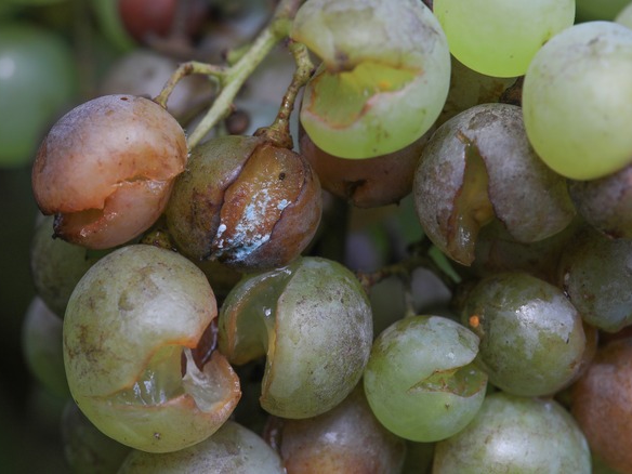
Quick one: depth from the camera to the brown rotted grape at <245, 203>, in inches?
4.0 inches
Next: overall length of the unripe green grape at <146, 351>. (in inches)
0.6 inches
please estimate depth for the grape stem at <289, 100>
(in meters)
0.108 meters
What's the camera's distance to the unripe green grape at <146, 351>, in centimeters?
9.8 centimeters
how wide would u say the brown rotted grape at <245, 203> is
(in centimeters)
1.2 centimeters
